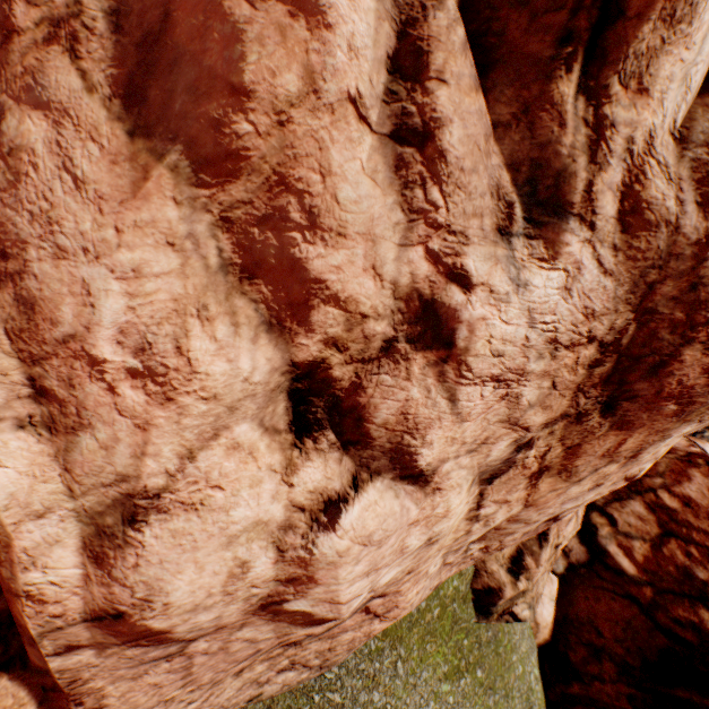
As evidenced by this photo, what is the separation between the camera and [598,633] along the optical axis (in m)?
4.90

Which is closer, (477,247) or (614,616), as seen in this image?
(477,247)

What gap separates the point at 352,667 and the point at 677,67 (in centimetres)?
473

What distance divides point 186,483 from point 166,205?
117cm

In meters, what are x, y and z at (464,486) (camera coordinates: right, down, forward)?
(0.65, 0.78, 2.14)

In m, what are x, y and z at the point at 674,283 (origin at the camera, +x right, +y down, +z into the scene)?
(1.60, -0.36, 1.82)

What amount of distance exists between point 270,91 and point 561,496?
3.13 m

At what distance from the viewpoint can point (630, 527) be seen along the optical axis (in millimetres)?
5342

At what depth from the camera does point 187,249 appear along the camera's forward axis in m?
1.48

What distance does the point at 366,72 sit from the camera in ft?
4.52

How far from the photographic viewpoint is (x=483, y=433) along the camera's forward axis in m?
2.00

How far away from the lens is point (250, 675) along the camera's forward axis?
274 cm

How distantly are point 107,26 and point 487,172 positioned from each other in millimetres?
1626

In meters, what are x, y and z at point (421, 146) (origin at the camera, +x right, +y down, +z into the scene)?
(0.27, -0.84, 1.47)

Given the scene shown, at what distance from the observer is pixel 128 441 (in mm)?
1511

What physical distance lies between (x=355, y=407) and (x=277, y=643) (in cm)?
207

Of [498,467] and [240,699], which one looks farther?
[240,699]

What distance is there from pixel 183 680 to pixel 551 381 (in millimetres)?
2957

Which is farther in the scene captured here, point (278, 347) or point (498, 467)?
point (498, 467)

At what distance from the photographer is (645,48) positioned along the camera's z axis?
1570mm

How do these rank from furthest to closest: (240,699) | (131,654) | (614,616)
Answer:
(614,616), (240,699), (131,654)

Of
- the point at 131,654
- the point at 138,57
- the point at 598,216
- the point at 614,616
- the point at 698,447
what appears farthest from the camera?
the point at 698,447

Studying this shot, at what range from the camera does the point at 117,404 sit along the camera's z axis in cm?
148
